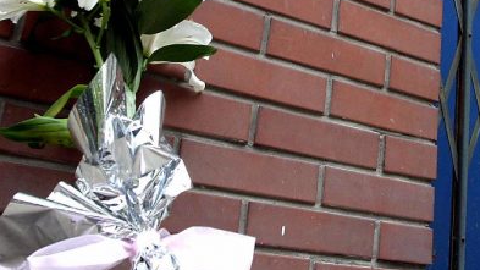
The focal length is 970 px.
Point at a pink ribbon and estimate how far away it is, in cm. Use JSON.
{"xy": [108, 253], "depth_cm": 107.8}
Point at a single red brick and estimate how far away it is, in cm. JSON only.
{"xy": [250, 171], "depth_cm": 144.4}
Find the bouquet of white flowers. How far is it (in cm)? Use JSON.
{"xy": [104, 1], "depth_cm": 118.3}
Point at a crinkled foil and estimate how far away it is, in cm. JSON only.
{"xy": [106, 202], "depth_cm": 109.5}
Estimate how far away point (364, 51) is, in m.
1.597
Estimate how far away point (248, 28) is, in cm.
148.9
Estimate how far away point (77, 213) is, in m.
1.095
